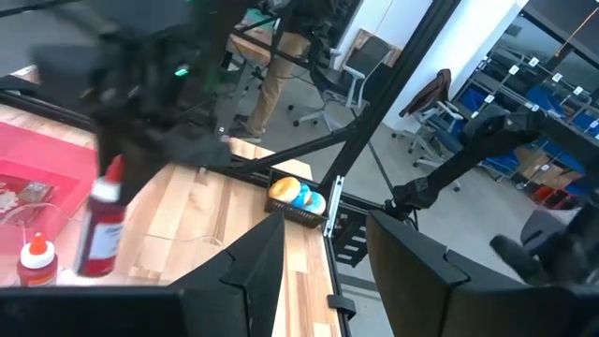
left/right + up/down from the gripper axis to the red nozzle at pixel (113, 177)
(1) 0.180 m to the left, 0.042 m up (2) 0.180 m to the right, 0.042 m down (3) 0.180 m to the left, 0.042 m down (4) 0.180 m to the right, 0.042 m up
(3)
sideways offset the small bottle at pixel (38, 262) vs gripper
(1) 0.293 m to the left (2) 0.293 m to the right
(1)
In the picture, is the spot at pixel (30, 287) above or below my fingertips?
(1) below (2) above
(1)
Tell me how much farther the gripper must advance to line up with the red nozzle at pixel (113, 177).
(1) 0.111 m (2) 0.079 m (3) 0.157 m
(3)
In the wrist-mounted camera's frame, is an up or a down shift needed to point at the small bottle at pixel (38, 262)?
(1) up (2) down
(2)
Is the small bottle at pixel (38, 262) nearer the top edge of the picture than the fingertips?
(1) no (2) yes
(1)
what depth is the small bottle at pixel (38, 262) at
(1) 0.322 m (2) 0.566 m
(1)
